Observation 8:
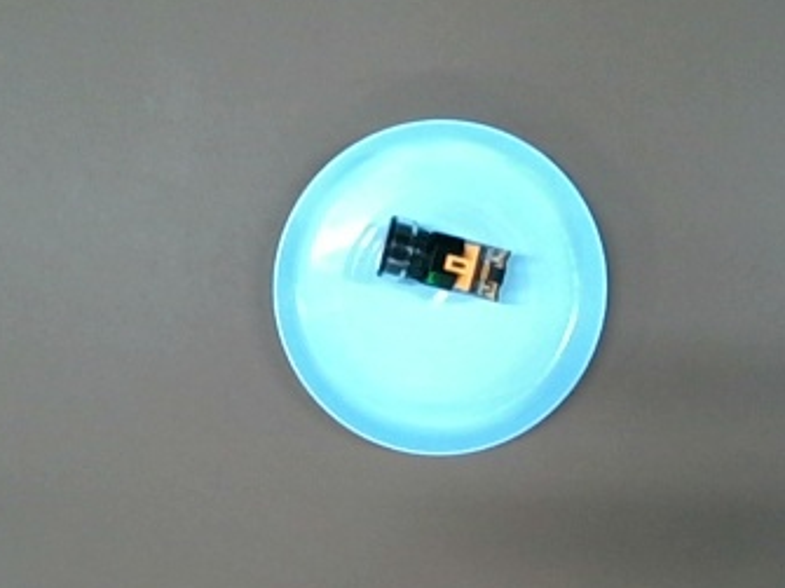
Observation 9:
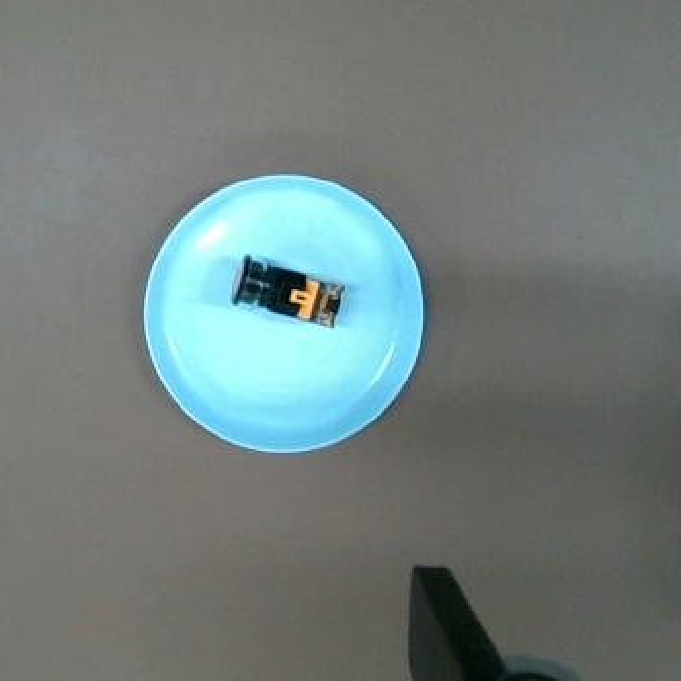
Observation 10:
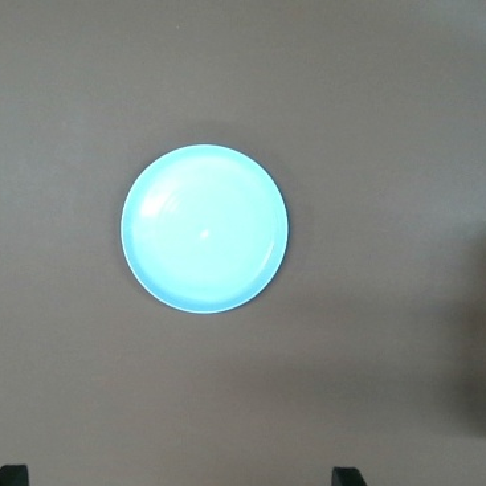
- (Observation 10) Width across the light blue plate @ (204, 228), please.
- 18.8 centimeters
